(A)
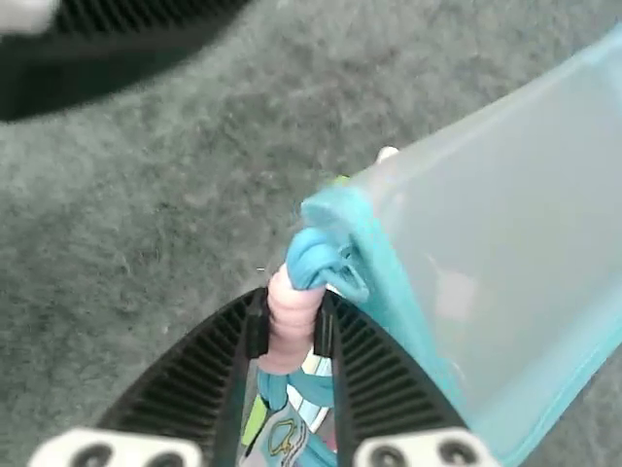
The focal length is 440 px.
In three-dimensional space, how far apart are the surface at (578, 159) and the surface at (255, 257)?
20.0 cm

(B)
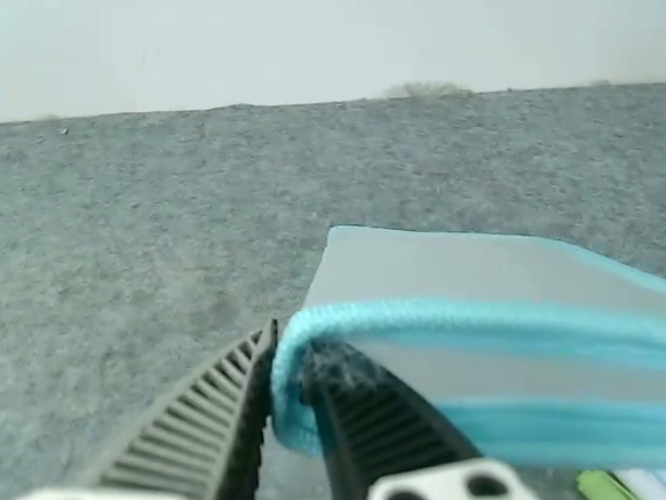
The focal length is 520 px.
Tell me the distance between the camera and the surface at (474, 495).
7.6 cm

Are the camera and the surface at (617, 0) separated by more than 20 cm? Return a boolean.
True

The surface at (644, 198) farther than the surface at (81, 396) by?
9.0 cm

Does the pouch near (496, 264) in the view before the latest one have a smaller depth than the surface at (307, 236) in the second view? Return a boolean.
True

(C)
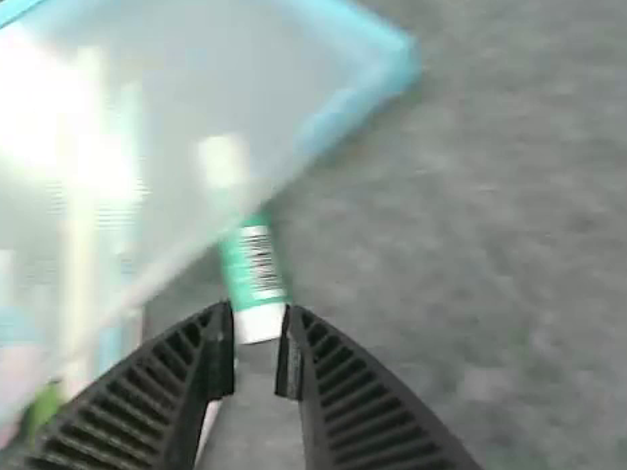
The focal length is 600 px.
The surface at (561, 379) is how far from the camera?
26.0 cm

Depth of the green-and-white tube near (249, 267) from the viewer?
24.3 cm

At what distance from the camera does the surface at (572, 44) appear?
33.8 cm

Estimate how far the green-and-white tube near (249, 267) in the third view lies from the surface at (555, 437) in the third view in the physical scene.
14.1 cm

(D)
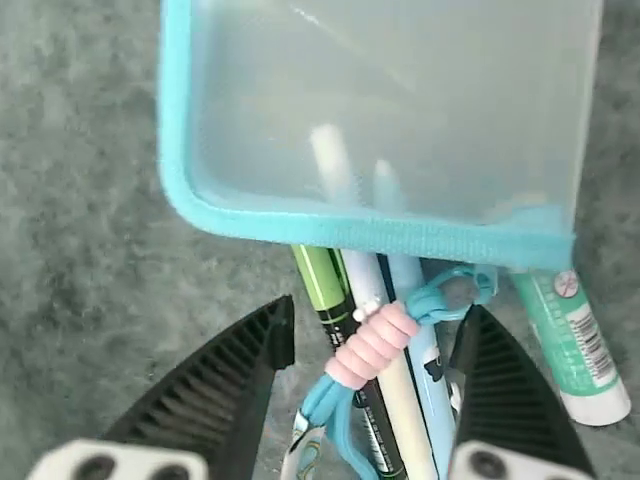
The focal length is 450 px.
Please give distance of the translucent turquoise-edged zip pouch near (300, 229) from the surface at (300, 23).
8.9 cm

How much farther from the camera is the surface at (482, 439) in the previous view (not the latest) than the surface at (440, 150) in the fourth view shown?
7.4 cm

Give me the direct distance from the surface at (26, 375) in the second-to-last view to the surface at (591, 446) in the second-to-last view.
22.0 cm

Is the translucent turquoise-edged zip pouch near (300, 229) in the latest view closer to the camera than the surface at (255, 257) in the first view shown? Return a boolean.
True

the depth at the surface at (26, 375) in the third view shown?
21.0 cm

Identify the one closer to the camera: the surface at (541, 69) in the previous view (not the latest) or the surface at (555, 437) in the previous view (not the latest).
The surface at (555, 437) in the previous view (not the latest)

